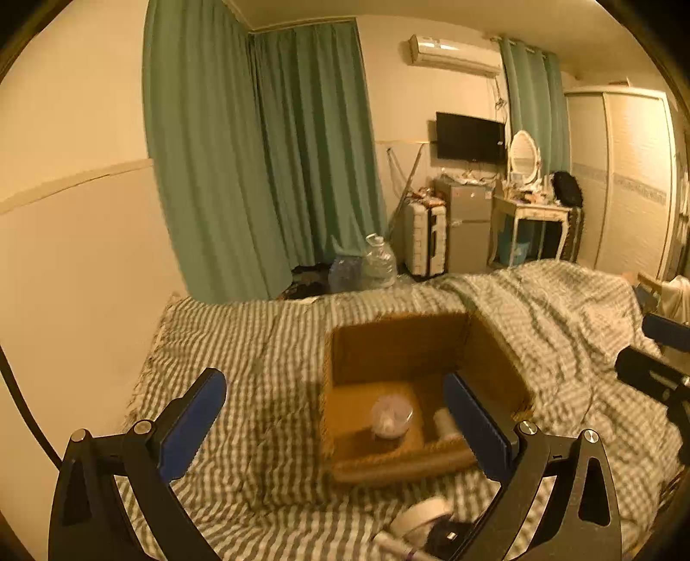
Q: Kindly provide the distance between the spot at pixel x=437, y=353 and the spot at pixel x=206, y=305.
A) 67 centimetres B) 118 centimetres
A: A
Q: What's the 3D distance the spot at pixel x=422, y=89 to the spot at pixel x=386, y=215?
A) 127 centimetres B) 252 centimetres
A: A
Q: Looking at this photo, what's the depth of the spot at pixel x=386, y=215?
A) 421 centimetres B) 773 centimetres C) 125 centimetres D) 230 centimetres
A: D
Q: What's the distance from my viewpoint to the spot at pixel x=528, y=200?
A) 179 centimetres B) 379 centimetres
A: A
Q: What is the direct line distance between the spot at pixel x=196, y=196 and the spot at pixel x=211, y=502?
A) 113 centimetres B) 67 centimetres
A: A
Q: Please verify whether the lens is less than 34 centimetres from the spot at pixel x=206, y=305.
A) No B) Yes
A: A
